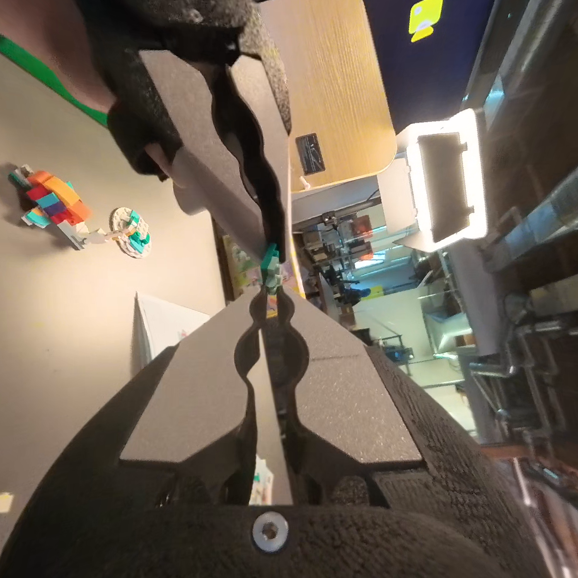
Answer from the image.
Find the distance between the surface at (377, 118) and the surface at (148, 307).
I get 517 millimeters.
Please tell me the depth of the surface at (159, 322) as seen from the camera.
The surface at (159, 322) sits about 391 millimeters away.
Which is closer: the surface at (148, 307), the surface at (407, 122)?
I'd say the surface at (148, 307).
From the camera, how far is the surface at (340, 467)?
The surface at (340, 467) sits about 63 millimeters away.
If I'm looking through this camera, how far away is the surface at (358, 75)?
607 millimeters, roughly.
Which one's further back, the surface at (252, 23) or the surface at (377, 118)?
The surface at (377, 118), by depth.
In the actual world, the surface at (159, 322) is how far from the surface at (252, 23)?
Just about 320 millimeters.
